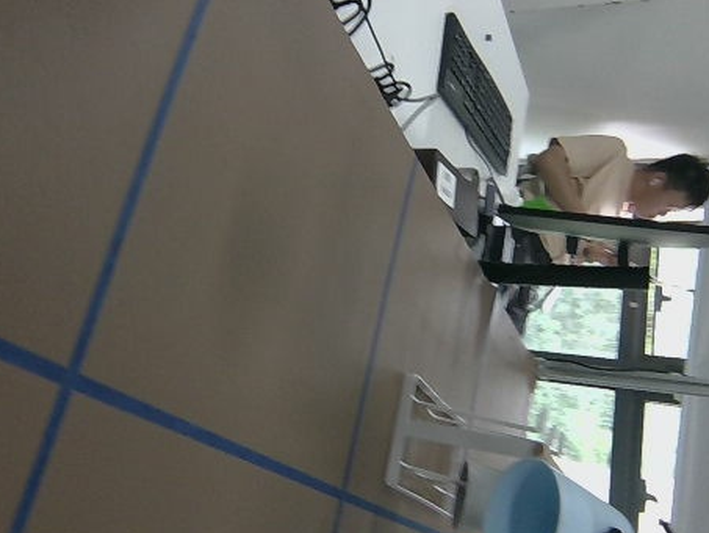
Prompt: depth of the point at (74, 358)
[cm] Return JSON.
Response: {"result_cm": 42}

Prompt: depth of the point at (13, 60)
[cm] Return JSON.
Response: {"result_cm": 37}

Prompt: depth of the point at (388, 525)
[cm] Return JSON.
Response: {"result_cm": 86}

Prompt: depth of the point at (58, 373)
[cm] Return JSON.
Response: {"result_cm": 41}

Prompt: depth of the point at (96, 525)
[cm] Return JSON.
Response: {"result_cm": 44}

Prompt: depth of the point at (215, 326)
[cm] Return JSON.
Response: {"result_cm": 54}

